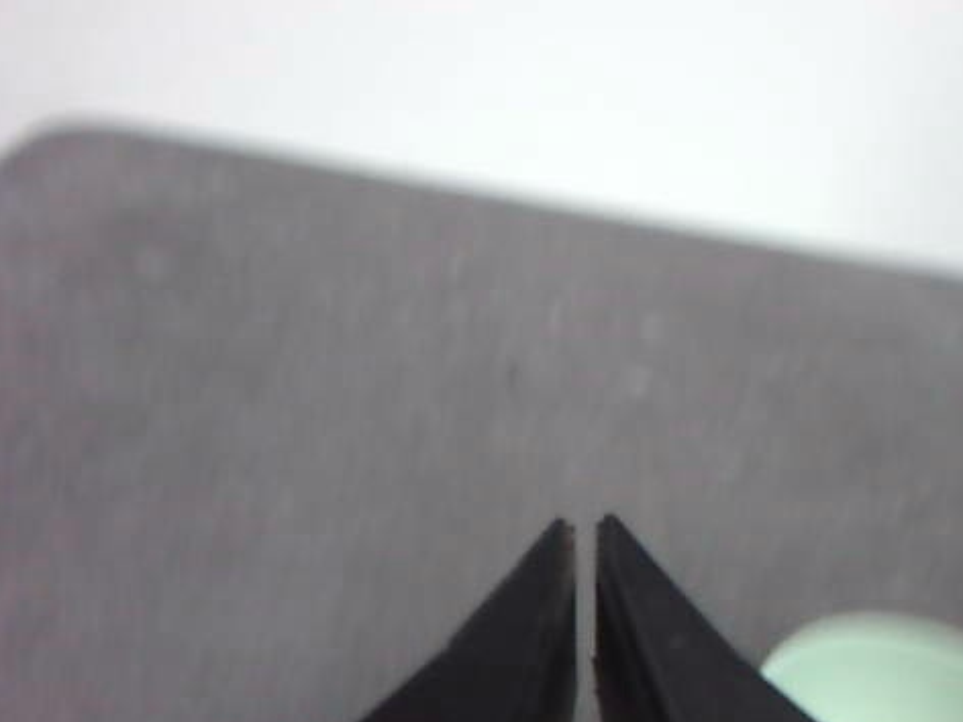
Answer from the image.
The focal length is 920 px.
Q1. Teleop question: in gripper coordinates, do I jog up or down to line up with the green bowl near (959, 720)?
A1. Down

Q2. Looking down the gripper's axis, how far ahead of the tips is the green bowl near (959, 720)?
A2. ~14.9 centimetres

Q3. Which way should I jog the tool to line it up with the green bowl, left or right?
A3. Right

